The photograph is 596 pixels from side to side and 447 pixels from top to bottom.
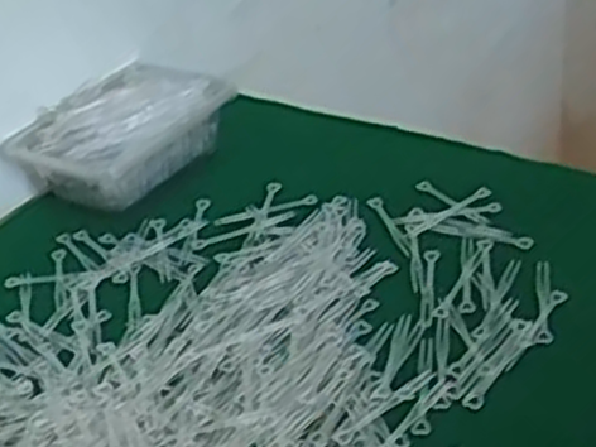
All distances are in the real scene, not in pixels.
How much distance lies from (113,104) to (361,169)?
0.217 meters

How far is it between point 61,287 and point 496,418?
34.9cm

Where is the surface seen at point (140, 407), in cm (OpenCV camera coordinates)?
(-10.0, 11.7, 62.3)

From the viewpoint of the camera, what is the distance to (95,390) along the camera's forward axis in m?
0.641

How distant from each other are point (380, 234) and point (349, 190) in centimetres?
7.6

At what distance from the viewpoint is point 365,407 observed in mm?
599

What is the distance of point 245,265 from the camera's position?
2.429 ft

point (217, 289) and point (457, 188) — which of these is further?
point (457, 188)

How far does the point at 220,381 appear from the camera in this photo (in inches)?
24.96

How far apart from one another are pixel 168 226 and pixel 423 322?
0.241 meters

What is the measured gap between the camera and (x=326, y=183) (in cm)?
82.4

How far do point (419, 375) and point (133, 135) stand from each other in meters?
0.332

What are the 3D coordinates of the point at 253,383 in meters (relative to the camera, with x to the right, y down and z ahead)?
(-0.029, 0.102, 0.628)

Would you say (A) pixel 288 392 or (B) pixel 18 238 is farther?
(B) pixel 18 238

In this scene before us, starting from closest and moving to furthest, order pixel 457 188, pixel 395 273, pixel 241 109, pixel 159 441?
pixel 159 441 < pixel 395 273 < pixel 457 188 < pixel 241 109

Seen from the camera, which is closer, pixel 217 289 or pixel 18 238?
pixel 217 289

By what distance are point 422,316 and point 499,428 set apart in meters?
0.114

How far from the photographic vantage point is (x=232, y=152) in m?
0.874

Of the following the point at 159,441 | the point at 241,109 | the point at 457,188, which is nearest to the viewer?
the point at 159,441

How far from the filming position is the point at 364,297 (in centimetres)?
68.9

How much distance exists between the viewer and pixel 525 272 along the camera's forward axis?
688mm

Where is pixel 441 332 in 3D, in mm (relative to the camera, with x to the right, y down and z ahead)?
(96, 73, 653)

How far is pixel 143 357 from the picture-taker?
666mm
